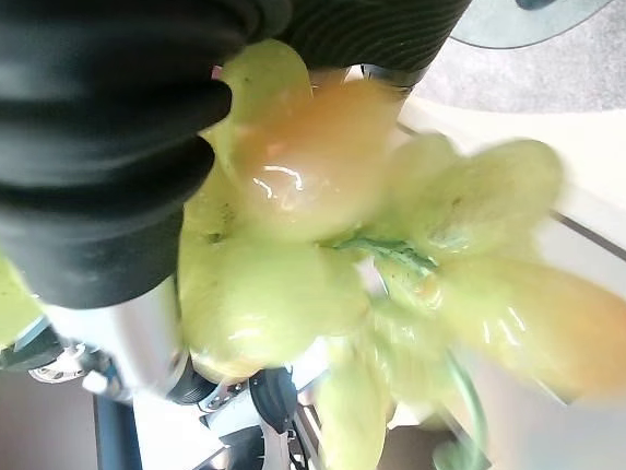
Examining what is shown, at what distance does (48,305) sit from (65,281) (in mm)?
11

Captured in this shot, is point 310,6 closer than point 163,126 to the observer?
No

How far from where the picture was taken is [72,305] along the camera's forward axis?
6.3cm

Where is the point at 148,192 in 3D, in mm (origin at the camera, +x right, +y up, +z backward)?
(-24, 6, -50)

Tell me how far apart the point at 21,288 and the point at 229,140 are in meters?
0.086

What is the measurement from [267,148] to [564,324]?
7.1cm

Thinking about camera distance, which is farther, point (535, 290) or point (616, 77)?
point (616, 77)

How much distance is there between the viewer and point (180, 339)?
0.285 ft

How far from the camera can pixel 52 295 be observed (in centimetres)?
6.0

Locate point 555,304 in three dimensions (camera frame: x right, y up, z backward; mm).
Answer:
(49, -14, -74)

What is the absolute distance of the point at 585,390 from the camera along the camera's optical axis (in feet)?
0.244

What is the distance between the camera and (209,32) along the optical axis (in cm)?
4.4

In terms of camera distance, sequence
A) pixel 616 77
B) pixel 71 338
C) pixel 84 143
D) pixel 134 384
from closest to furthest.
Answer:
pixel 84 143 → pixel 71 338 → pixel 134 384 → pixel 616 77

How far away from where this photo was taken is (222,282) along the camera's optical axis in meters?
0.083

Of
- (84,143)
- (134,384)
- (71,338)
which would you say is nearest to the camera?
(84,143)

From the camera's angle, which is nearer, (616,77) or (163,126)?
(163,126)

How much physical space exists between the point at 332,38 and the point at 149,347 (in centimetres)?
8.2

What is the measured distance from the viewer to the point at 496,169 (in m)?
0.079

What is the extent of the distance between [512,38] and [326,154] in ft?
2.447

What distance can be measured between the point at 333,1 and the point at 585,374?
0.090 m

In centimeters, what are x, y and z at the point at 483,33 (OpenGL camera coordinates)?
(31.1, 36.9, -68.8)

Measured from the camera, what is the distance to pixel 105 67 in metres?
0.037

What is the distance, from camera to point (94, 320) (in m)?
0.066
